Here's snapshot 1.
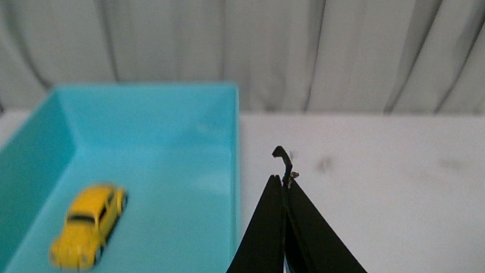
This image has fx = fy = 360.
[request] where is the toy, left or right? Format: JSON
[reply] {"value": "left"}
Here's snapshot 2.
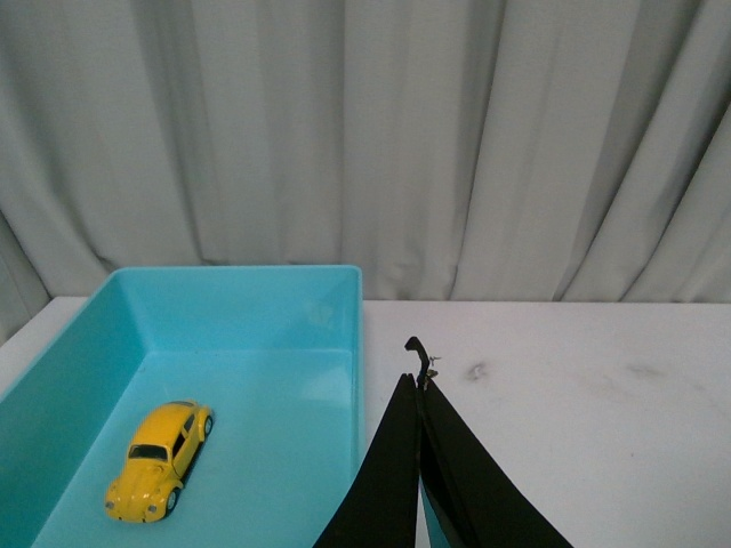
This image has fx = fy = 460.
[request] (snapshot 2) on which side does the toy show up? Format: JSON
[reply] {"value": "left"}
